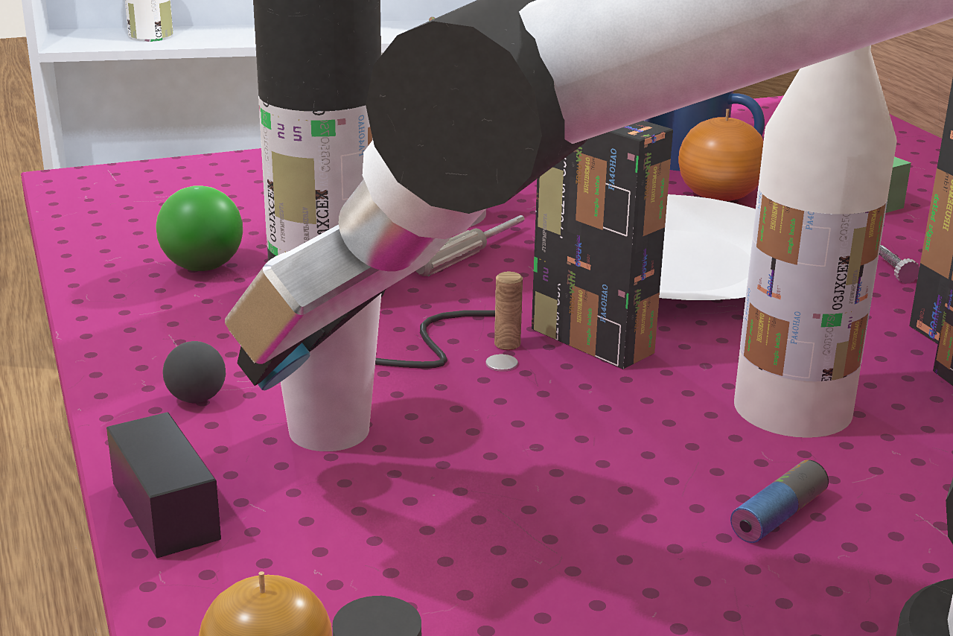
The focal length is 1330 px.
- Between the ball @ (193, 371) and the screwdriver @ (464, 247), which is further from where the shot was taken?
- The screwdriver.
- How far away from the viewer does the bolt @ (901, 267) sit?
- 104.4 cm.
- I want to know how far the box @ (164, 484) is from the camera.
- 70.6 cm.
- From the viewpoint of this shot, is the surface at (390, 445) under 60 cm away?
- No.
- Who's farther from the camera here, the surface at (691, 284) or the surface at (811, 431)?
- The surface at (691, 284).
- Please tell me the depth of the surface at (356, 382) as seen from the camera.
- 79.6 cm.
